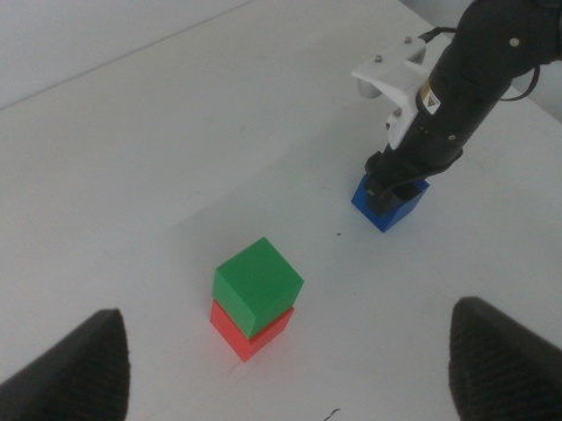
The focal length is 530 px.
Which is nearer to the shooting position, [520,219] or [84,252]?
[84,252]

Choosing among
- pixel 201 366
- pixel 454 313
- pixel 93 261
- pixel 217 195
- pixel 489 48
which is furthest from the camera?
pixel 217 195

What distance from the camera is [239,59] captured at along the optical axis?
29.26 inches

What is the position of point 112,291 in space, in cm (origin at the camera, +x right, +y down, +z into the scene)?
(-16.2, 7.9, 51.2)

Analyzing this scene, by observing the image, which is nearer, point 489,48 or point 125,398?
point 125,398

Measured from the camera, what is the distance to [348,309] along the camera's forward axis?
1.736 ft

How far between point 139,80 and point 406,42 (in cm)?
35.4

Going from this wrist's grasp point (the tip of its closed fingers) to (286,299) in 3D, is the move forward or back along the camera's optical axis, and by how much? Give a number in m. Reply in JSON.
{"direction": "forward", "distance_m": 0.291}

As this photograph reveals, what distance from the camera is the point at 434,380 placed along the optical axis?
49.6 centimetres

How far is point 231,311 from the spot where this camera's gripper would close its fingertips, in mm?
312

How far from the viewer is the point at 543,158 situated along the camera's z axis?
67.4 cm

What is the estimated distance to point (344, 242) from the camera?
0.577 metres

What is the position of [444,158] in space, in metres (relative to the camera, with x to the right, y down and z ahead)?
(0.140, -0.045, 0.458)

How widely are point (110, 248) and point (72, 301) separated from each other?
0.066 m

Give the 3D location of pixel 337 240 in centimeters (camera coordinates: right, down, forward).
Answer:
(6.2, 3.3, 57.8)

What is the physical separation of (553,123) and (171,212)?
1.684ft

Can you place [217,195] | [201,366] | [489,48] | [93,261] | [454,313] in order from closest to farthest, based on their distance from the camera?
[454,313]
[489,48]
[201,366]
[93,261]
[217,195]

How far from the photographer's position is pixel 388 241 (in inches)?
22.89

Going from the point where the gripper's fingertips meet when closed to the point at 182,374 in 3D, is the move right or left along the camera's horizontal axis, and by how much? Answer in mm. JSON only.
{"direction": "left", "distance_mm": 91}

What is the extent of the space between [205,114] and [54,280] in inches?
11.02

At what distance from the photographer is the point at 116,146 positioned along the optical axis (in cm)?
62.4

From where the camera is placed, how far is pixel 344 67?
0.757m

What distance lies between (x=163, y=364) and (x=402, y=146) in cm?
28.9

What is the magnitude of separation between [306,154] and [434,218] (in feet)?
0.557

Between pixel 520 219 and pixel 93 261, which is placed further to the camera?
pixel 520 219

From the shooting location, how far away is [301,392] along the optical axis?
475mm

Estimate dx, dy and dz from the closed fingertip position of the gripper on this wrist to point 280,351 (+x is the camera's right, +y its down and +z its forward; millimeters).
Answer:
(-3, 101, 376)
